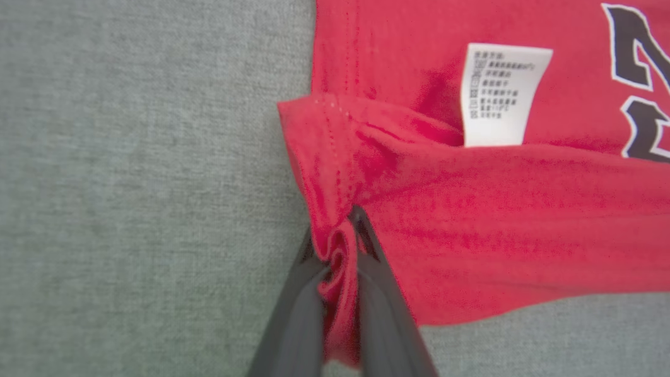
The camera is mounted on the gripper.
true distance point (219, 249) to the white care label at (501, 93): 10.6 cm.
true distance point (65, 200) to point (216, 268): 4.9 cm.
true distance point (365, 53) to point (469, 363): 11.9 cm.
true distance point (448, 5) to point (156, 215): 13.4 cm.
